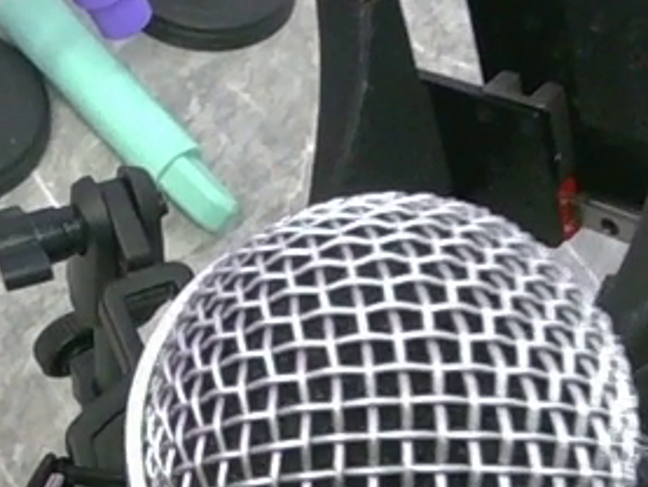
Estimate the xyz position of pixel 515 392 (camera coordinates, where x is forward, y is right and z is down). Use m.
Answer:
(0.096, 0.018, 0.014)

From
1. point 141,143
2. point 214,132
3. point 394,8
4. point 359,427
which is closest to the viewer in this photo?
point 359,427

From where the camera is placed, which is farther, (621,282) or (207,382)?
(621,282)

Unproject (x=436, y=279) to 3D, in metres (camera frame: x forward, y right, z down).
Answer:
(0.099, 0.011, 0.004)

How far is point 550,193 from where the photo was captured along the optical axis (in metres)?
0.281

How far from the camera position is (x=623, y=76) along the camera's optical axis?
0.242 metres

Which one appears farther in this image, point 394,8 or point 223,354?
point 394,8

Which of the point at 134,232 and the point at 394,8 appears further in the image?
the point at 394,8

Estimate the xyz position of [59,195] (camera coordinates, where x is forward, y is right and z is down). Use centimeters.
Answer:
(49.6, -13.0, -2.3)

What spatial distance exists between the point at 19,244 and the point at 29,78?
0.345m

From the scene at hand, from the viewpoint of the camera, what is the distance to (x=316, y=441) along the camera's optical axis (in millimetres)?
93

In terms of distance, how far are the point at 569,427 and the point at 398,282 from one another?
22 mm

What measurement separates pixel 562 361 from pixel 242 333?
3.2cm

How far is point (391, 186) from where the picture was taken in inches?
11.29

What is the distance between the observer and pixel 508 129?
0.278 meters

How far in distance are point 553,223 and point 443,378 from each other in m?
0.204

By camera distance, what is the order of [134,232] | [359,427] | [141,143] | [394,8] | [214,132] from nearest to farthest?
[359,427] → [134,232] → [394,8] → [141,143] → [214,132]

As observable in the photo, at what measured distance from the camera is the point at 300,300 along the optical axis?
0.323 ft

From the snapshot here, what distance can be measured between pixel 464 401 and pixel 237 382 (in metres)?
0.022

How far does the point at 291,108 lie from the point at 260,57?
0.040m

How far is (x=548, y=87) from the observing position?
0.893 ft

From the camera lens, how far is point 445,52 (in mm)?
605

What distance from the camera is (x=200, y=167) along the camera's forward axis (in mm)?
496
